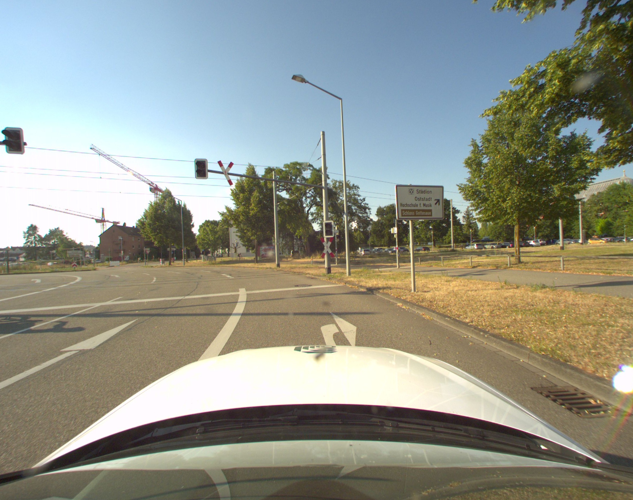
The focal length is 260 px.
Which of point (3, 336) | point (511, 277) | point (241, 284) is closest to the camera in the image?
point (3, 336)

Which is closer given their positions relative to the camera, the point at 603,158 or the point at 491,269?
the point at 603,158

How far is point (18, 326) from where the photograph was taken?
223 inches

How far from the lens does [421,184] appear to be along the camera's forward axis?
7909 millimetres

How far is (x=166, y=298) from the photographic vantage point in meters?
8.82

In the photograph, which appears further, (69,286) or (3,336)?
(69,286)

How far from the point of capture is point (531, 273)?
11.2 metres

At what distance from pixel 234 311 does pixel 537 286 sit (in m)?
8.90

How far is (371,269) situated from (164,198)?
36.5 m

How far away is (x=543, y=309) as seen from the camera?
224 inches

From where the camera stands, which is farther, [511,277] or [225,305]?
[511,277]

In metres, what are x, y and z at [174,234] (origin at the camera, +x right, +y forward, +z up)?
(-21.11, 37.48, 2.27)

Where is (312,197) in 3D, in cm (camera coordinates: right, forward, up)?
(-58, 3250, 661)

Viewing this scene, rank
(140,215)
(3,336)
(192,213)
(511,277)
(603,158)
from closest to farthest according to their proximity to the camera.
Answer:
(3,336) < (603,158) < (511,277) < (140,215) < (192,213)

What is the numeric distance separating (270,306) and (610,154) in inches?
328

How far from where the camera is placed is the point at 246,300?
319 inches

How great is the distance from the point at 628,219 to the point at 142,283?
5411 centimetres

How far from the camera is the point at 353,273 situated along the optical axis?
1564 cm

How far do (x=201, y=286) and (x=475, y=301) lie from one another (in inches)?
439

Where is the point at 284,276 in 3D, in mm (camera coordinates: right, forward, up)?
(-2030, 15854, -1621)

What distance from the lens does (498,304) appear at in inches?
247

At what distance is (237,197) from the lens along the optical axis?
2724cm

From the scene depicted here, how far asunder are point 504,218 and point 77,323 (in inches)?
772
